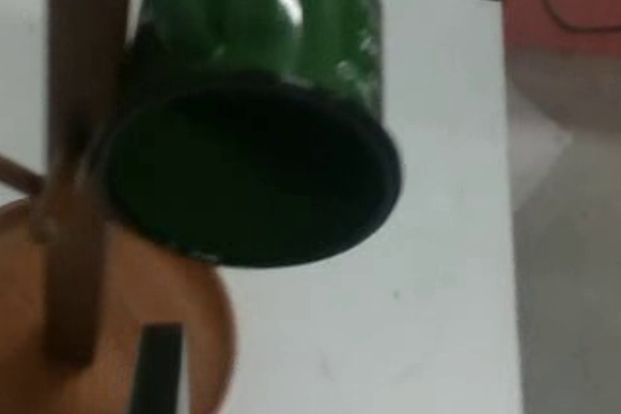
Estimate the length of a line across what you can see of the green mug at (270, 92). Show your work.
True size ≈ 7.5 cm
Edges: (127, 59), (380, 118)
Size in pixels = √((380 − 127)² + (118 − 59)²) = 260 px
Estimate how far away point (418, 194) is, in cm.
61.8
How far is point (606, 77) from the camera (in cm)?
141.1
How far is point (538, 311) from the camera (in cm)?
122.9
